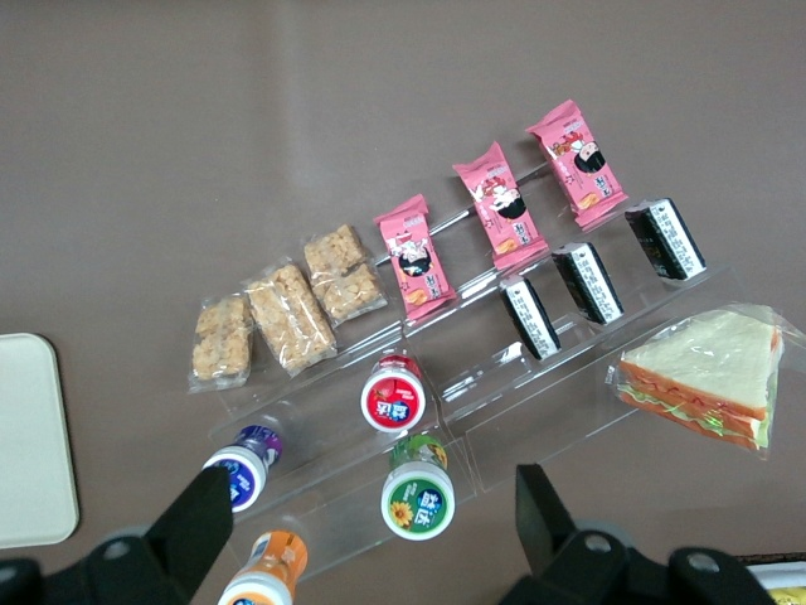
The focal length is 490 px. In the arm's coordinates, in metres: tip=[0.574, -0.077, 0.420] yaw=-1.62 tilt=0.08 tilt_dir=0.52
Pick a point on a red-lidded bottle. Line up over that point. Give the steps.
Red-lidded bottle: pixel (392, 393)
Where the gripper would land: (417, 327)
Offset right in the picture ≈ -0.018 m
Offset up in the picture ≈ -0.039 m
Picture right, in the arm's axes = (cos(yaw), sin(yaw)) = (cos(-1.62), sin(-1.62)) = (-0.049, -0.999)
Picture up, in the arm's axes = (-sin(yaw), cos(yaw)) = (0.999, -0.049)
Move = offset right × picture right + offset up × picture up = -0.018 × (-0.049, -0.999) + (-0.039) × (0.999, -0.049) = (-0.038, 0.020) m
Target = tip + move = (0.574, -0.077) + (-0.038, 0.020) = (0.536, -0.057) m
Length of the move = √((-0.038)² + 0.020²) = 0.043 m
Lined up before moving (within 0.02 m)? 0.043 ≥ 0.02, so no
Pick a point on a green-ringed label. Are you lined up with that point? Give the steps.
Green-ringed label: pixel (418, 497)
Where the gripper would land: (417, 327)
Offset right in the picture ≈ 0.006 m
Offset up in the picture ≈ -0.103 m
Picture right, in the arm's axes = (cos(yaw), sin(yaw)) = (cos(-1.62), sin(-1.62)) = (-0.049, -0.999)
Picture up, in the arm's axes = (-sin(yaw), cos(yaw)) = (0.999, -0.049)
Move = offset right × picture right + offset up × picture up = 0.006 × (-0.049, -0.999) + (-0.103) × (0.999, -0.049) = (-0.103, -0.001) m
Target = tip + move = (0.574, -0.077) + (-0.103, -0.001) = (0.471, -0.078) m
Length of the move = √((-0.103)² + (-0.001)²) = 0.103 m
Lined up (within 0.02 m)? 0.103 ≥ 0.02, so no
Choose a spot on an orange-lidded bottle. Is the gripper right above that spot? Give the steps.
Orange-lidded bottle: pixel (262, 582)
Where the gripper would land: (417, 327)
Offset right in the picture ≈ -0.116 m
Offset up in the picture ≈ -0.173 m
Picture right, in the arm's axes = (cos(yaw), sin(yaw)) = (cos(-1.62), sin(-1.62)) = (-0.049, -0.999)
Picture up, in the arm's axes = (-sin(yaw), cos(yaw)) = (0.999, -0.049)
Move = offset right × picture right + offset up × picture up = -0.116 × (-0.049, -0.999) + (-0.173) × (0.999, -0.049) = (-0.167, 0.124) m
Target = tip + move = (0.574, -0.077) + (-0.167, 0.124) = (0.407, 0.047) m
Length of the move = √((-0.167)² + 0.124²) = 0.208 m
Lined up (within 0.02 m)? 0.208 ≥ 0.02, so no
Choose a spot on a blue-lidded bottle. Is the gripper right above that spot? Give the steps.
Blue-lidded bottle: pixel (239, 473)
Where the gripper would land: (417, 327)
Offset right in the picture ≈ -0.153 m
Offset up in the picture ≈ -0.110 m
Picture right, in the arm's axes = (cos(yaw), sin(yaw)) = (cos(-1.62), sin(-1.62)) = (-0.049, -0.999)
Picture up, in the arm's axes = (-sin(yaw), cos(yaw)) = (0.999, -0.049)
Move = offset right × picture right + offset up × picture up = -0.153 × (-0.049, -0.999) + (-0.110) × (0.999, -0.049) = (-0.102, 0.158) m
Target = tip + move = (0.574, -0.077) + (-0.102, 0.158) = (0.472, 0.081) m
Length of the move = √((-0.102)² + 0.158²) = 0.188 m
Lined up (within 0.02 m)? 0.188 ≥ 0.02, so no
